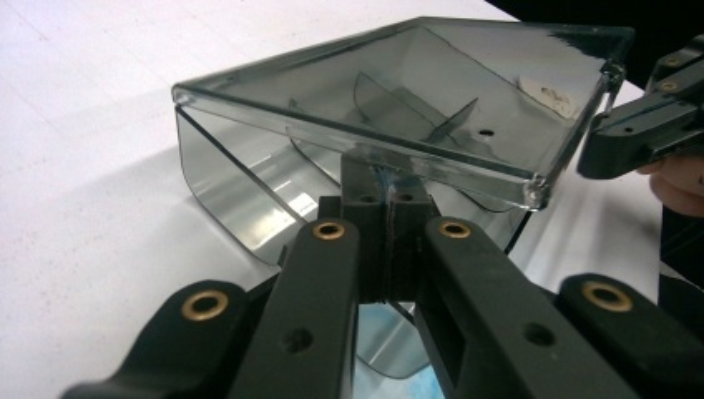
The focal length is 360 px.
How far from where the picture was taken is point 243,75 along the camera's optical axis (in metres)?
0.148

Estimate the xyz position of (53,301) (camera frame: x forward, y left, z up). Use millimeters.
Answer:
(119, 99, -34)

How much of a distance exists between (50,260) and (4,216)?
2.6cm

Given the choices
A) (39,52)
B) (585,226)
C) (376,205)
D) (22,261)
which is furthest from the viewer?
(585,226)

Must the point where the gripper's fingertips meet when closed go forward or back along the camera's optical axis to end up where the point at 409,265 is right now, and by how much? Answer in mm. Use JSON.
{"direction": "back", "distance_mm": 28}

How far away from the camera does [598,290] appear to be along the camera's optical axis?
59 mm

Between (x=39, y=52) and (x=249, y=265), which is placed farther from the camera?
(x=39, y=52)

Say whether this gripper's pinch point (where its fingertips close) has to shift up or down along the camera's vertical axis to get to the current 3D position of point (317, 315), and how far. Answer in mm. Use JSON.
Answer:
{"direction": "down", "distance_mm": 21}

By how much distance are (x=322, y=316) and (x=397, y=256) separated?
3.1cm

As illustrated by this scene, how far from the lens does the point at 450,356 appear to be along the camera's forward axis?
68 mm

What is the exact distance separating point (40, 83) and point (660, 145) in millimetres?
274

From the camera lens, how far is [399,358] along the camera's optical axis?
0.142 m

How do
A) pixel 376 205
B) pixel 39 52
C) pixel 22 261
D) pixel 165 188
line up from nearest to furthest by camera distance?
pixel 376 205 < pixel 22 261 < pixel 165 188 < pixel 39 52

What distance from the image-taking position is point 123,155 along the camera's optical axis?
16.3 cm

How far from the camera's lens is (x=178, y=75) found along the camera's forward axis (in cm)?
20.8

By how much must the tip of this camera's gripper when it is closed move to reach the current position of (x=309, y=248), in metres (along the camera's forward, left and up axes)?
(-0.040, 0.013, -0.014)

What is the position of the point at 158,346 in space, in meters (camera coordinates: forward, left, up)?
(0.050, 0.027, -0.021)

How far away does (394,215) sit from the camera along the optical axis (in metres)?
0.079

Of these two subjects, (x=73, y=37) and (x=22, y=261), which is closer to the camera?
(x=22, y=261)

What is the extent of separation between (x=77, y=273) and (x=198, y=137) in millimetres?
65

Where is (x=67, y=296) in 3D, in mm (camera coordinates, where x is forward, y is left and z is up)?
(121, 97, -33)

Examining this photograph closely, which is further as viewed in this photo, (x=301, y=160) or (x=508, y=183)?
(x=301, y=160)

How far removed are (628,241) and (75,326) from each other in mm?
299

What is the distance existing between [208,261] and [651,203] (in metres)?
0.320

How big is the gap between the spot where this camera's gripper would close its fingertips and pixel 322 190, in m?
0.080

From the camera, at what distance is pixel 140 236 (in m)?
0.142

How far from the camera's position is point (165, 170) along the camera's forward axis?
6.47 inches
